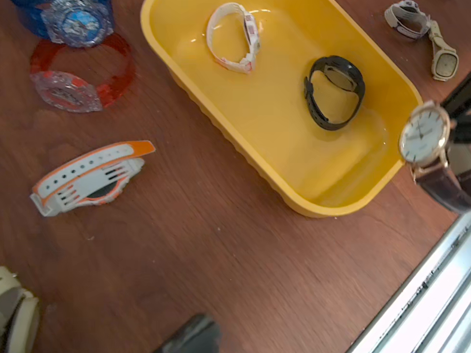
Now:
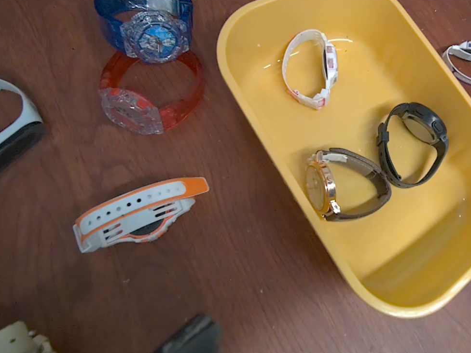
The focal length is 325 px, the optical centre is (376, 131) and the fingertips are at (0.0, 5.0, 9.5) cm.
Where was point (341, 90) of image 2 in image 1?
[266, 54]
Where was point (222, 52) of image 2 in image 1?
[147, 27]
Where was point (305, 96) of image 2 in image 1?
[232, 62]
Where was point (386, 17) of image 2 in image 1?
out of view
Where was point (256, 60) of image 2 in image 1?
[181, 35]
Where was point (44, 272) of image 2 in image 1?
[8, 242]
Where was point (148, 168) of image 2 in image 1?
[93, 142]
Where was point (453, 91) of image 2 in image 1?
[363, 42]
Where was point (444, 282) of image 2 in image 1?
[368, 188]
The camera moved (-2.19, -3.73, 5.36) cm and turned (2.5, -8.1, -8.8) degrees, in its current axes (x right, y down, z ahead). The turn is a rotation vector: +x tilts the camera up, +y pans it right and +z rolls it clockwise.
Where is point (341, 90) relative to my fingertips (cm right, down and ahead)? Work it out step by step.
In image 1: (266, 54)
Lens distortion: small, but non-square pixels can throw off triangulation
Estimated depth ≈ 31.0 cm
Right of the camera ≈ -3.3 cm
Down from the camera ≈ -3.7 cm
Offset = (right, down, depth) − fingertips = (-3.3, -3.7, 31.0) − (0.0, 5.0, 9.5) = (-3.3, -8.7, 21.5) cm
If I closed now, would that point be between the fingertips? no
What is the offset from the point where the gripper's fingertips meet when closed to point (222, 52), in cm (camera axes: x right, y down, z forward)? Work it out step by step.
In image 1: (147, 27)
Lens distortion: small
Corrected for the turn = (147, 27) rotated by (-2.5, 8.1, 8.8) degrees = (228, 23)
Parallax in y = 23 − 52 = -29 px
Pixels from centre = 23 − 131 = -108 px
Depth = (focal length × move down − pixels from centre × move ahead) ÷ parallax = (325 × (-3.73) − (-108) × 5.36) ÷ (-29) = (-1212.25 − (-578.88)) ÷ (-29) = -633.37 ÷ (-29) = 21.8 cm
Right of the camera ≈ -10.3 cm
Down from the camera ≈ -5.0 cm
Offset = (right, down, depth) − fingertips = (-10.3, -5.0, 21.8) − (0.0, 5.0, 9.5) = (-10.3, -10.0, 12.3) cm
If I closed now, would that point be between the fingertips? no
